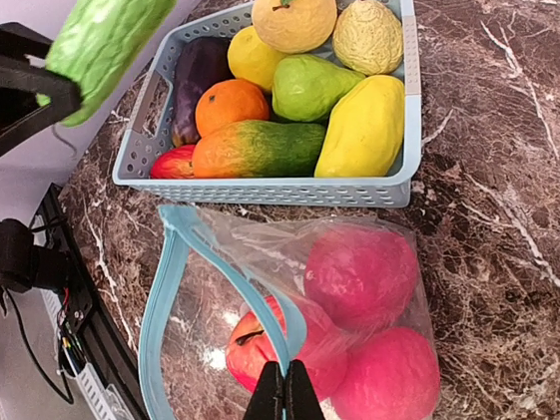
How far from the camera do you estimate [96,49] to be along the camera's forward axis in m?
0.123

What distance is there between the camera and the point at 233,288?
1.043 feet

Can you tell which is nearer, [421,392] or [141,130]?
[421,392]

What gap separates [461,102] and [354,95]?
0.108m

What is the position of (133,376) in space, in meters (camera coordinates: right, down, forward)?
(-0.172, 0.196, 0.344)

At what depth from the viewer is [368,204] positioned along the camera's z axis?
270mm

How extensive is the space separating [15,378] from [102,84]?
67.3 centimetres

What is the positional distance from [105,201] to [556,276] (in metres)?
0.542

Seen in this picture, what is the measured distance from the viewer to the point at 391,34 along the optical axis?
257 mm

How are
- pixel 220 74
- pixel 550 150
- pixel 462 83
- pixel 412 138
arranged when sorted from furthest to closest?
pixel 220 74
pixel 462 83
pixel 550 150
pixel 412 138

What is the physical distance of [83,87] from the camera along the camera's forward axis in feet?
0.437

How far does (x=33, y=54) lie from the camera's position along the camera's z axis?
14.7 cm

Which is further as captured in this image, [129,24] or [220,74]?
[220,74]

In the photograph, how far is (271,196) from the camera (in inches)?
11.52

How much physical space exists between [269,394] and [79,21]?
158mm

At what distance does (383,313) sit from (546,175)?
0.607 feet

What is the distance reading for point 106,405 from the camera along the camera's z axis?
35.1 centimetres

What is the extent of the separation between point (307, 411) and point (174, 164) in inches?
11.61

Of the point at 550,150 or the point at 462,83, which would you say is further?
the point at 462,83

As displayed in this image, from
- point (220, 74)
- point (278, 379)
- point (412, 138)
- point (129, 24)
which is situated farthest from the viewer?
point (220, 74)

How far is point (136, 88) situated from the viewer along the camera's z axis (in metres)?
0.518

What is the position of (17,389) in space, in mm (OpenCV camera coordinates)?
(-506, 350, 463)

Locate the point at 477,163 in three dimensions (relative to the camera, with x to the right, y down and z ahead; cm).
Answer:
(16.7, -3.9, 25.4)
